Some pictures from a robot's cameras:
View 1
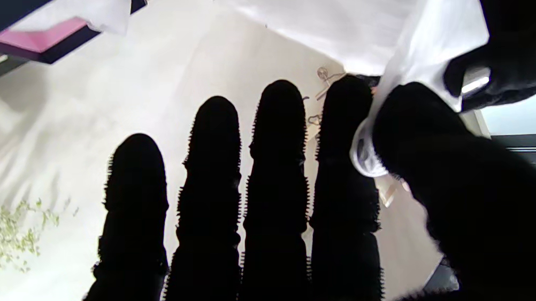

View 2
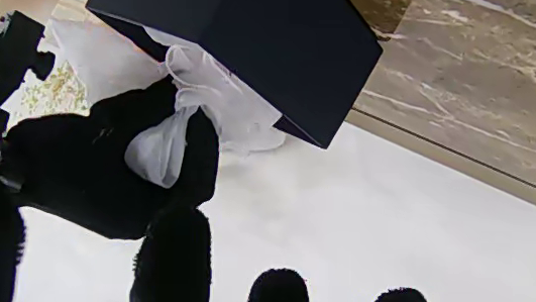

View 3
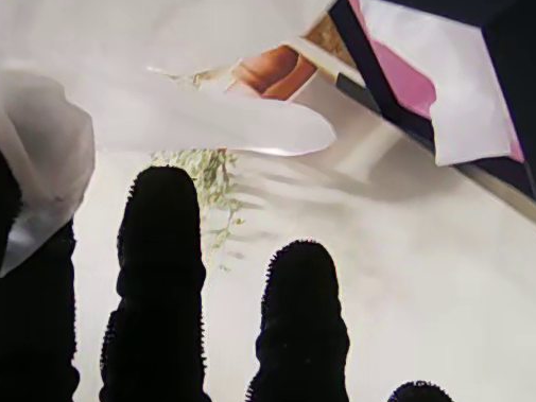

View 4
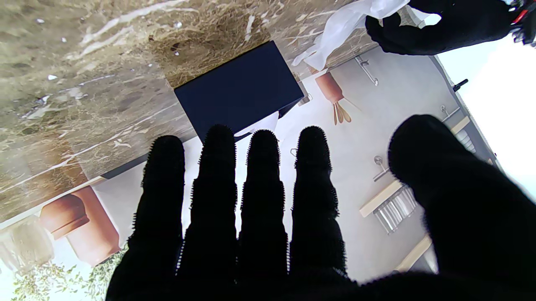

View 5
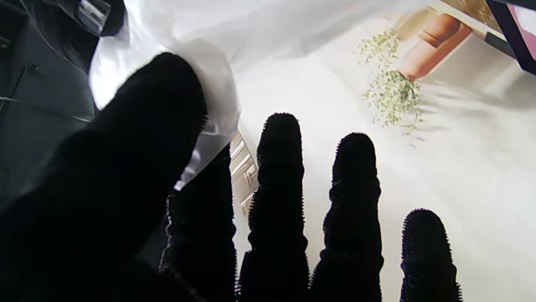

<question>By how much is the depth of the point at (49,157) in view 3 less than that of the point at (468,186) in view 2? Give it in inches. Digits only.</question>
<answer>19.1</answer>
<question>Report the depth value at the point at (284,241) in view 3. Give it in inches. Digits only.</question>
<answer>27.2</answer>
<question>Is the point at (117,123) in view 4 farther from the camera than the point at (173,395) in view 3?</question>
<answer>Yep</answer>
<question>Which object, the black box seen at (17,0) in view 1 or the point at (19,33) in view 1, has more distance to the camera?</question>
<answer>point at (19,33) in view 1</answer>
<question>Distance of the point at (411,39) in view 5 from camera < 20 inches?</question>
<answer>Nope</answer>
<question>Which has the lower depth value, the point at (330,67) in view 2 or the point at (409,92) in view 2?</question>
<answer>point at (330,67) in view 2</answer>
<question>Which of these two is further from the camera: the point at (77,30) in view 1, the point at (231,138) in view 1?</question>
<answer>point at (77,30) in view 1</answer>
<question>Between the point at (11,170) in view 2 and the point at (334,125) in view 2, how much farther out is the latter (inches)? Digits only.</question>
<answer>2.3</answer>
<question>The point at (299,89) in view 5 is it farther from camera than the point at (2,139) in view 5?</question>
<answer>Nope</answer>
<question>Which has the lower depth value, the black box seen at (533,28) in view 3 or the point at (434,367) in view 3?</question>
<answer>black box seen at (533,28) in view 3</answer>
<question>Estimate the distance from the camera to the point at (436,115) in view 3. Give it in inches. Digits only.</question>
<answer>14.0</answer>
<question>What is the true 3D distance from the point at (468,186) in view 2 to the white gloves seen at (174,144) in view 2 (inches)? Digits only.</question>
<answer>14.3</answer>
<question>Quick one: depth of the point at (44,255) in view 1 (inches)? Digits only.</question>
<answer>19.9</answer>
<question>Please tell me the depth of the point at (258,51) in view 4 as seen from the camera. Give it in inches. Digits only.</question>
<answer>10.1</answer>
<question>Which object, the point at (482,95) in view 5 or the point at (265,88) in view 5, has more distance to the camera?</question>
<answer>point at (265,88) in view 5</answer>
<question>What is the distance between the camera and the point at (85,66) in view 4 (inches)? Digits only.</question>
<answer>5.8</answer>
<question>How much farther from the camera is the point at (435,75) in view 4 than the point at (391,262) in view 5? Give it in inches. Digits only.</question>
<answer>11.2</answer>
